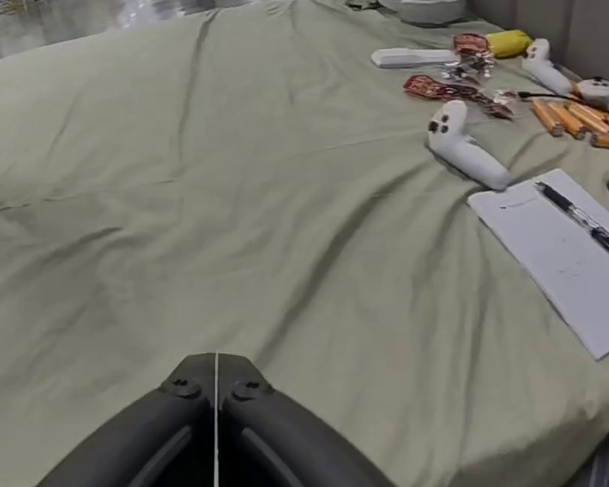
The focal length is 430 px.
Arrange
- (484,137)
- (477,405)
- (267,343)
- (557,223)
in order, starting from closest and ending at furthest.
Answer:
1. (477,405)
2. (267,343)
3. (557,223)
4. (484,137)

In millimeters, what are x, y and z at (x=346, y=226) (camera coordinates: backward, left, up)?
(-418, -41, 16)

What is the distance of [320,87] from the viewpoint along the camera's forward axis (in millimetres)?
628

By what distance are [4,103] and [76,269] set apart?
574 millimetres

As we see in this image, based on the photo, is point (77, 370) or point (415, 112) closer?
point (77, 370)

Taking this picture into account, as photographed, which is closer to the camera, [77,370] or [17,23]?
[77,370]

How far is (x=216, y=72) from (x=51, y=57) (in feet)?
1.747

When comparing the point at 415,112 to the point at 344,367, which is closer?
the point at 344,367

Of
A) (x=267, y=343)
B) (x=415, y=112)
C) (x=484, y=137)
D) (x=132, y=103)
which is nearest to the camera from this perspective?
(x=267, y=343)

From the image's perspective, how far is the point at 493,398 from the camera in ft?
0.952

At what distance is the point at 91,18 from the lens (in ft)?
10.270

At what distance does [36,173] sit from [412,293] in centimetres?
49.0

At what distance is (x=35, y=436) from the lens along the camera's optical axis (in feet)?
0.848

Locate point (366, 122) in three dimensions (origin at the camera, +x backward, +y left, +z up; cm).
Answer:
(-55.3, -8.6, 15.6)

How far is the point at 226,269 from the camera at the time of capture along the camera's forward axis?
0.381 meters

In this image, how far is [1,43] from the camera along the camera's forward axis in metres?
3.014

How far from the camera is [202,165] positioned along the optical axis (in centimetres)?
49.4

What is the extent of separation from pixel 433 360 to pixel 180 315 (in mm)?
203

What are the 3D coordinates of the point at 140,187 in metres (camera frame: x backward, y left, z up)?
(-0.467, 0.188, 0.063)

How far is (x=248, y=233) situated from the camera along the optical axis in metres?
0.413

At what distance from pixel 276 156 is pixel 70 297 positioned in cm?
28.3

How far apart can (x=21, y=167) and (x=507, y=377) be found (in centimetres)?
62.2

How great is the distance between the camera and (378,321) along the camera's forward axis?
1.119 ft
